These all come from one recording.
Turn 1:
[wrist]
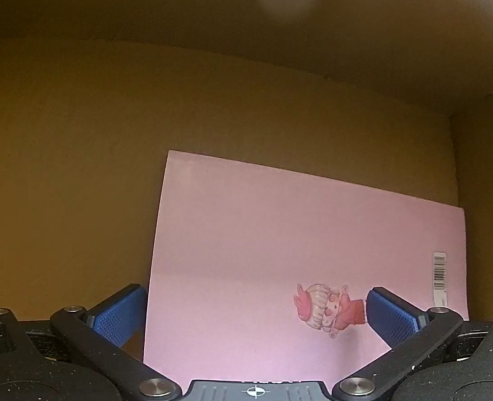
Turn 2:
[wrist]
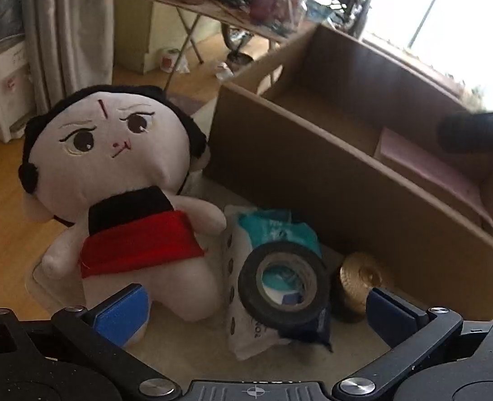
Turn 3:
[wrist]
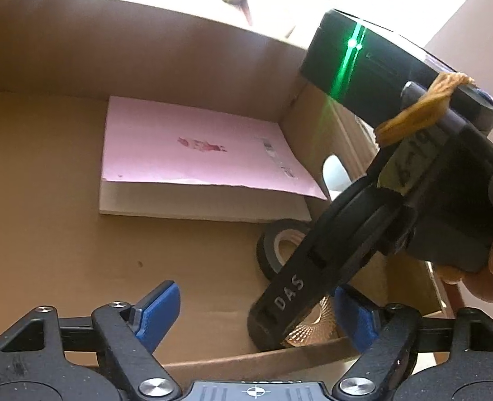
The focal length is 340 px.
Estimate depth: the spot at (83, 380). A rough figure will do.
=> Somewhere near 6 cm.
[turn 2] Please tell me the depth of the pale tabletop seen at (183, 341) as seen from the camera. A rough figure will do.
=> 24 cm, roughly.
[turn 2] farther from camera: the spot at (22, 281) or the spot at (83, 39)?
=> It would be the spot at (83, 39).
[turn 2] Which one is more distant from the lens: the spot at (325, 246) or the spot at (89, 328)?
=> That's the spot at (325, 246).
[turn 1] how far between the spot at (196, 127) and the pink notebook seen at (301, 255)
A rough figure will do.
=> They're about 8 cm apart.
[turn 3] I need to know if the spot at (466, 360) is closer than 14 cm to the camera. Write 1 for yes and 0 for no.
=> 1
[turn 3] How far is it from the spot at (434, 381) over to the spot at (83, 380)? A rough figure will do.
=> Roughly 7 cm.
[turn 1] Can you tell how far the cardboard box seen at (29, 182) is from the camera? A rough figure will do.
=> 15 cm, roughly.
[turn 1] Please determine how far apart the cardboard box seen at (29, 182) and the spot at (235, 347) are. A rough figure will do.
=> About 13 cm, straight-line.
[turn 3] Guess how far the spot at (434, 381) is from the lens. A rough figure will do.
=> About 6 cm.
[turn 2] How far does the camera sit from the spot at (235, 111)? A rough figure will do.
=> Looks like 28 cm.
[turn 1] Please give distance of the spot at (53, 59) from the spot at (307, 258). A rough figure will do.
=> Around 18 cm, point to point.
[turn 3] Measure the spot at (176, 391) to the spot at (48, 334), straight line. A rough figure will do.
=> Approximately 4 cm.
